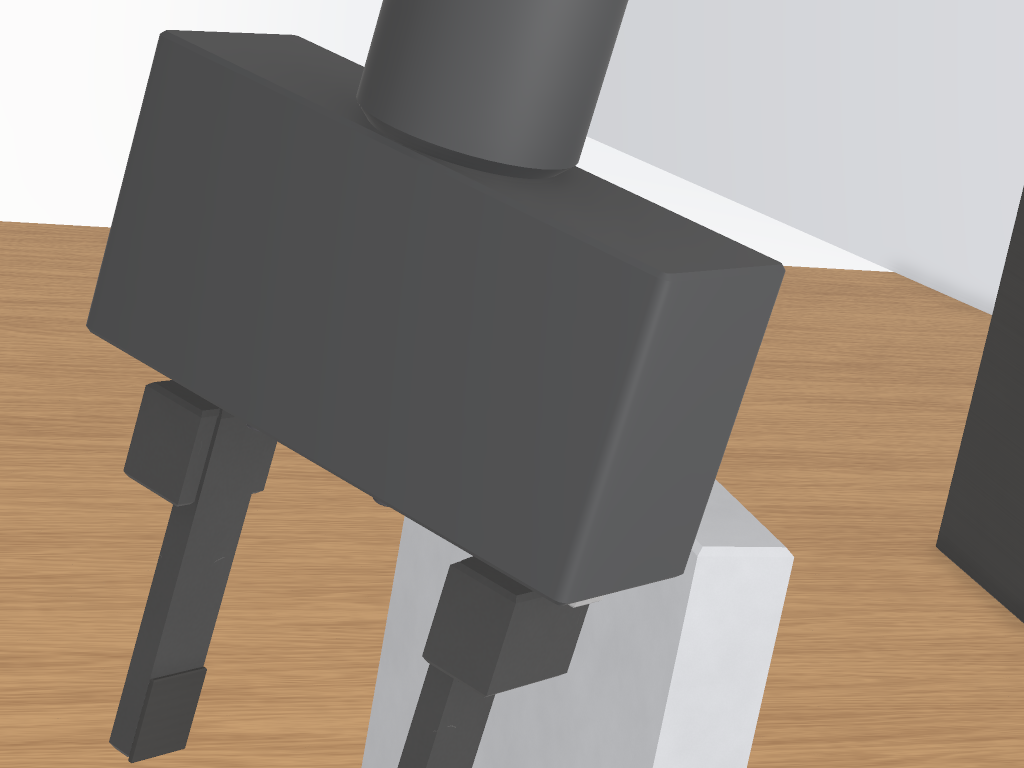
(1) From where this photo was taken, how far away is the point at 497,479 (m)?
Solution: 0.47 meters
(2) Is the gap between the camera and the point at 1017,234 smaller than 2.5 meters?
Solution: no
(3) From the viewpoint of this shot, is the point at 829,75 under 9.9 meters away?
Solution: yes
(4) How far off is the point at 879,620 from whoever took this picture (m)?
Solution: 3.57 meters
